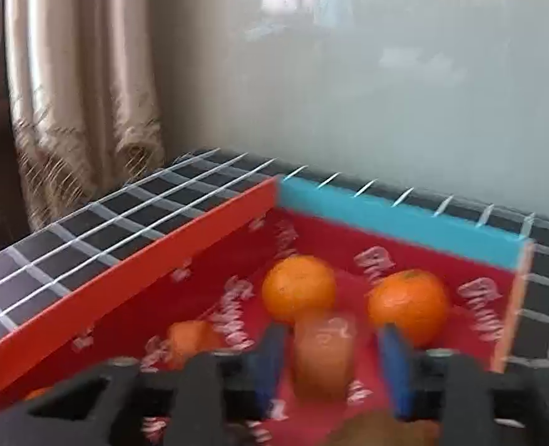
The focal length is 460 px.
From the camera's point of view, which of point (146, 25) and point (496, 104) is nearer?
point (496, 104)

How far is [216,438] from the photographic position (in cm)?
6.4

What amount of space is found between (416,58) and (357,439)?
38.6 centimetres

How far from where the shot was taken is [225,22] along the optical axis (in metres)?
0.536

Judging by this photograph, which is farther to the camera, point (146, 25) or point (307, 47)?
point (146, 25)

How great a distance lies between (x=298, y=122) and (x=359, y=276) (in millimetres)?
279

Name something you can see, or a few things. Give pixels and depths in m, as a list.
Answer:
- blurred orange fruit chunk [325, 357]: 0.118 m
- red fruit box [112, 292]: 0.214 m
- kiwi [375, 436]: 0.138 m

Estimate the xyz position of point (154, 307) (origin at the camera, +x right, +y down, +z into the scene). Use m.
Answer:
(-0.064, 0.044, 0.239)

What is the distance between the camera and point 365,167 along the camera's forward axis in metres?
0.502

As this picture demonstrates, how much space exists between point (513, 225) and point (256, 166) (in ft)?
0.882

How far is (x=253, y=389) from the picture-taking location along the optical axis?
8.9 cm

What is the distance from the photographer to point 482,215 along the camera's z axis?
0.383m

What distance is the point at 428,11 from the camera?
40.0cm

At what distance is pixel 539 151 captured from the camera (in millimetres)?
386

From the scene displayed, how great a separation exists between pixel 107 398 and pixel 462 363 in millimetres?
70

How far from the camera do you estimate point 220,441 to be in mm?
64

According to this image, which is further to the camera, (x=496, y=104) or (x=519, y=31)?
(x=496, y=104)

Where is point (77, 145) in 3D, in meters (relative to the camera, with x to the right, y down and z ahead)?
(-0.259, -0.100, 0.566)
